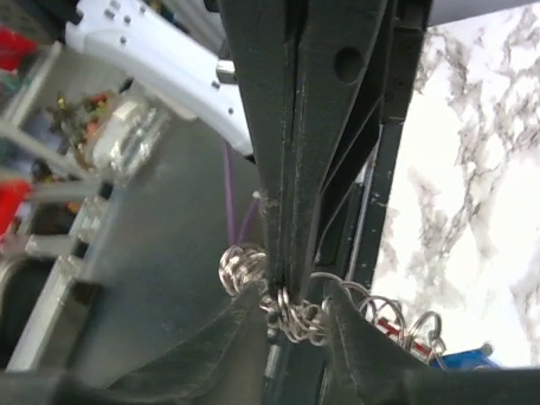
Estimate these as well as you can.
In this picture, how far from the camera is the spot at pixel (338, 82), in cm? about 12.8 centimeters
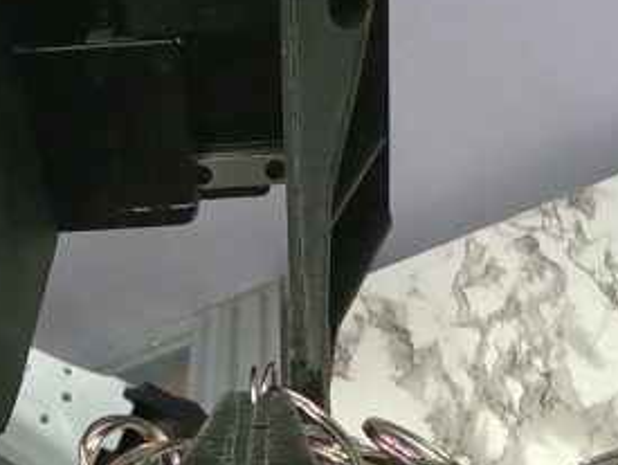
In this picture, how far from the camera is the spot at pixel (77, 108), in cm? about 21.5 centimeters
